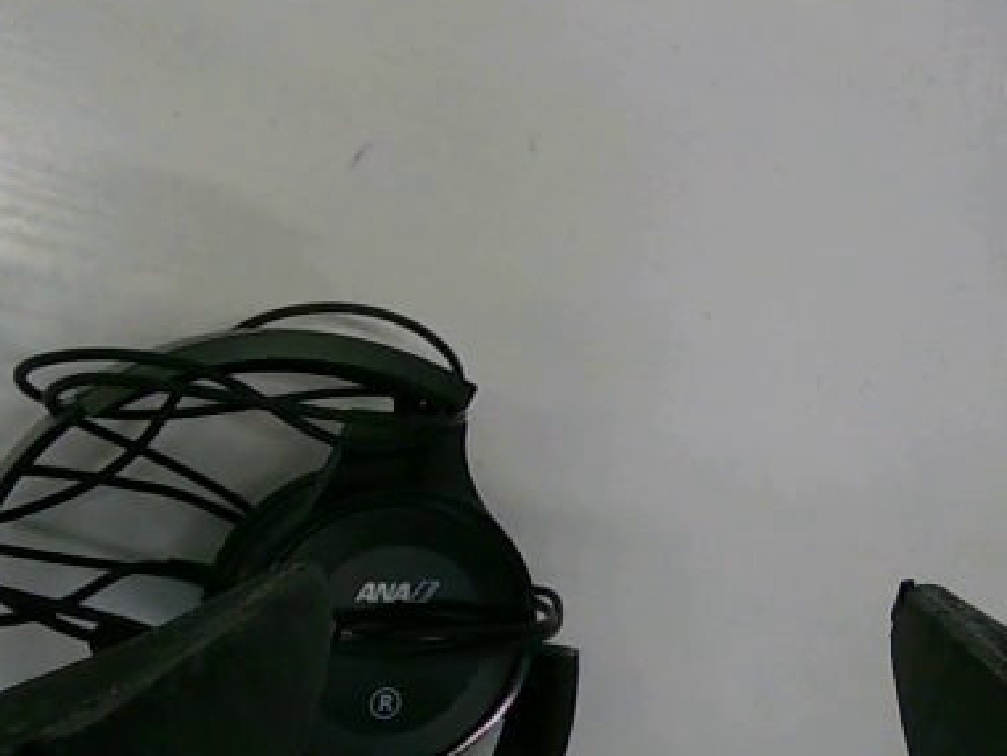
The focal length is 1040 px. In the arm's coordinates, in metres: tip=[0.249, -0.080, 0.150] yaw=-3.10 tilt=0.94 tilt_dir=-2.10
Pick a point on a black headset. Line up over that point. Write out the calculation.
Black headset: at (381, 627)
Spot straight below the gripper: (386, 512)
Error right in the picture ≈ -0.002 m
Error up in the picture ≈ -0.024 m
Picture right, in the arm's axes = (cos(yaw), sin(yaw)) = (cos(-3.10), sin(-3.10)) = (-0.999, -0.042)
Picture up, in the arm's axes = (-sin(yaw), cos(yaw)) = (0.042, -0.999)
Move = error right × picture right + error up × picture up = -0.002 × (-0.999, -0.042) + (-0.024) × (0.042, -0.999) = (0.001, 0.024) m
New position = tip + move = (0.249, -0.080) + (0.001, 0.024) = (0.250, -0.056) m
Length of the move = √(0.001² + 0.024²) = 0.024 m
Already lined up (within 0.02 m)? 0.024 ≥ 0.02, so no
